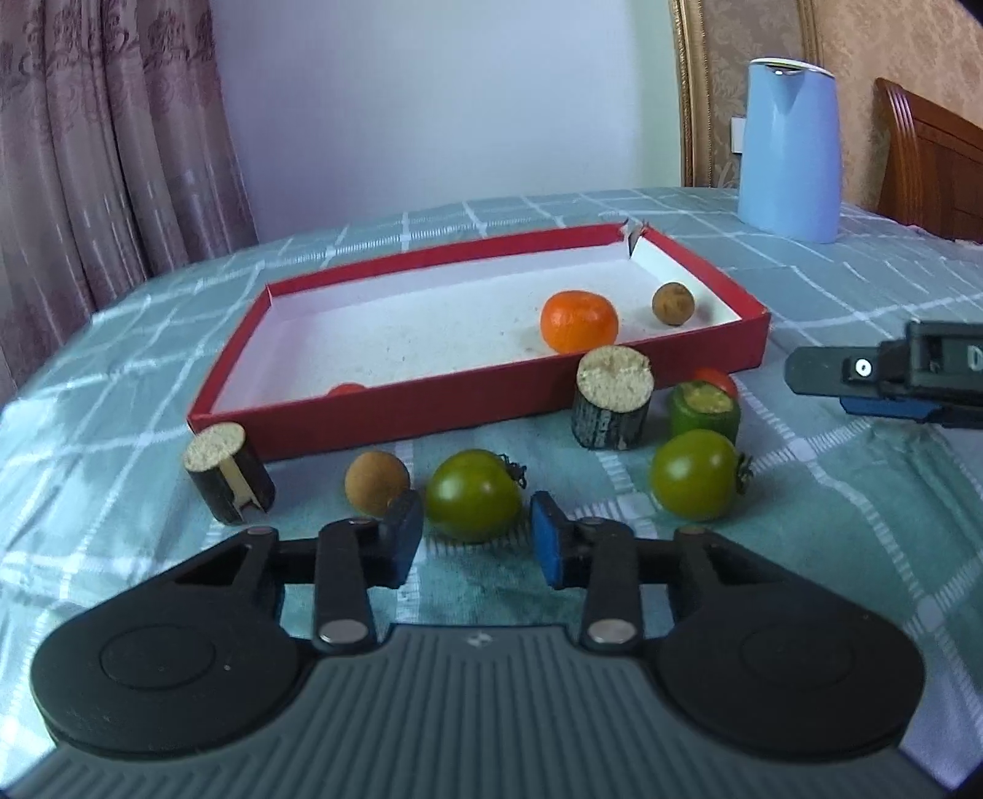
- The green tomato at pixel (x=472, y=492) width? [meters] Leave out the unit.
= 0.033
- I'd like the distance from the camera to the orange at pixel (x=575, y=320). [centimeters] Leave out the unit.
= 24.2
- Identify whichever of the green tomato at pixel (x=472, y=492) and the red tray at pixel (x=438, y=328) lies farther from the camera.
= red tray
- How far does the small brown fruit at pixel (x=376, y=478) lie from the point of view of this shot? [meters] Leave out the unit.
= 0.172
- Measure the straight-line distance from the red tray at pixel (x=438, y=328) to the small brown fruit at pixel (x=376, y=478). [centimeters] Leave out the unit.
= 15.3
